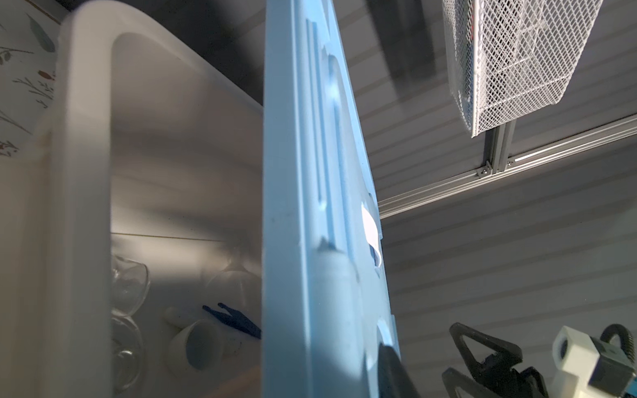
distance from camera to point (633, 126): 58 cm
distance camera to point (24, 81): 25 cm
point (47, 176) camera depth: 11 cm
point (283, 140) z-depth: 7 cm
